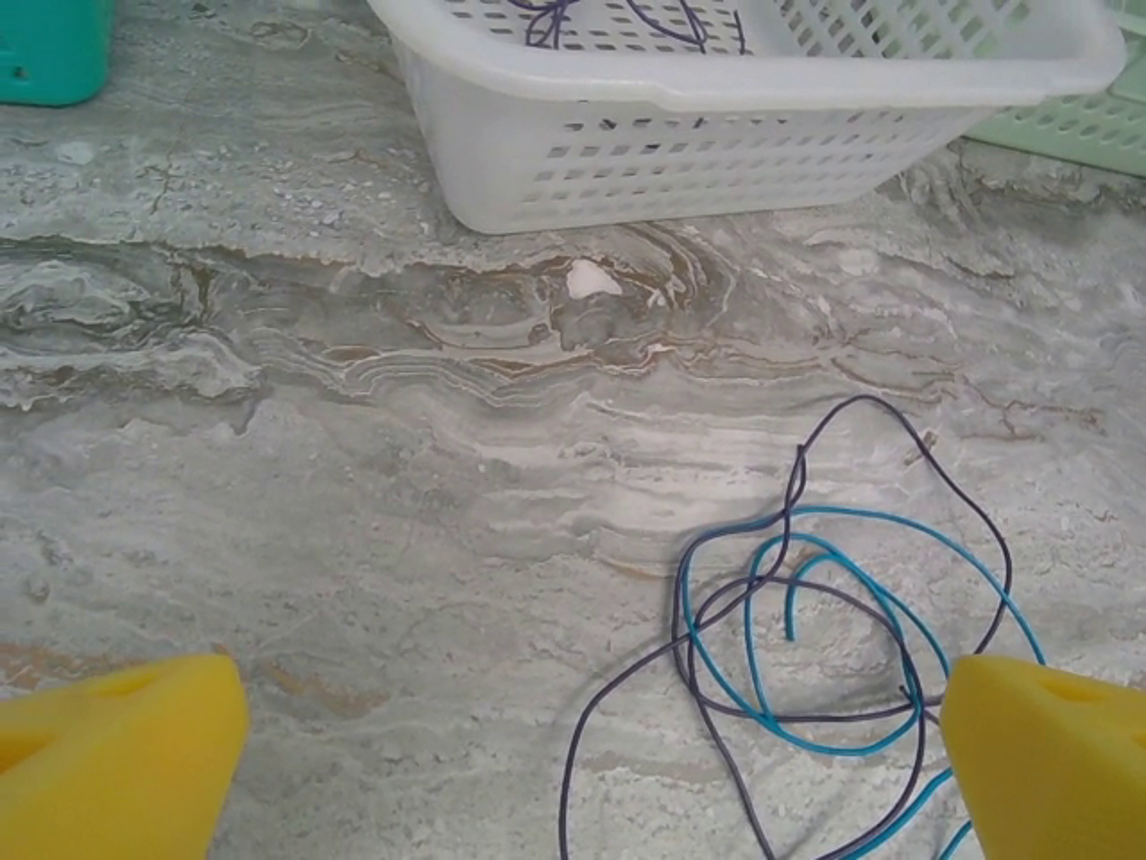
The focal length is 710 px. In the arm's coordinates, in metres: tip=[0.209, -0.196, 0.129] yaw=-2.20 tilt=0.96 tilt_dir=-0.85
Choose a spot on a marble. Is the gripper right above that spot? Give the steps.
Marble: at (328, 439)
Spot straight below the gripper: (467, 748)
Error right in the picture ≈ -0.050 m
Error up in the picture ≈ 0.085 m
Picture right, in the arm's axes = (cos(yaw), sin(yaw)) = (cos(-2.20), sin(-2.20)) = (-0.589, -0.808)
Picture up, in the arm's axes = (-sin(yaw), cos(yaw)) = (0.808, -0.589)
Move = error right · picture right + error up · picture up = -0.050 · (-0.589, -0.808) + 0.085 · (0.808, -0.589) = (0.098, -0.010) m
New position = tip + move = (0.209, -0.196) + (0.098, -0.010) = (0.307, -0.206) m
Distance to move = √(0.098² + (-0.010)²) = 0.099 m
Lined up (within 0.02 m)? 0.099 ≥ 0.02, so no
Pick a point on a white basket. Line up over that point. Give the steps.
White basket: at (615, 126)
Spot straight below the gripper: (467, 748)
Error right in the picture ≈ 0.018 m
Error up in the picture ≈ 0.155 m
Picture right, in the arm's axes = (cos(yaw), sin(yaw)) = (cos(-2.20), sin(-2.20)) = (-0.589, -0.808)
Picture up, in the arm's axes = (-sin(yaw), cos(yaw)) = (0.808, -0.589)
Move = error right · picture right + error up · picture up = 0.018 · (-0.589, -0.808) + 0.155 · (0.808, -0.589) = (0.115, -0.106) m
New position = tip + move = (0.209, -0.196) + (0.115, -0.106) = (0.324, -0.302) m
Distance to move = √(0.115² + (-0.106)²) = 0.156 m
Already lined up (within 0.02 m)? 0.156 ≥ 0.02, so no
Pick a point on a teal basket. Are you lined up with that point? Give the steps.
Teal basket: at (54, 40)
Spot straight below the gripper: (467, 748)
Error right in the picture ≈ -0.144 m
Error up in the picture ≈ 0.187 m
Picture right, in the arm's axes = (cos(yaw), sin(yaw)) = (cos(-2.20), sin(-2.20)) = (-0.589, -0.808)
Picture up, in the arm's axes = (-sin(yaw), cos(yaw)) = (0.808, -0.589)
Move = error right · picture right + error up · picture up = -0.144 · (-0.589, -0.808) + 0.187 · (0.808, -0.589) = (0.236, 0.006) m
New position = tip + move = (0.209, -0.196) + (0.236, 0.006) = (0.445, -0.190) m
Distance to move = √(0.236² + 0.006²) = 0.236 m
Lined up (within 0.02 m)? 0.236 ≥ 0.02, so no
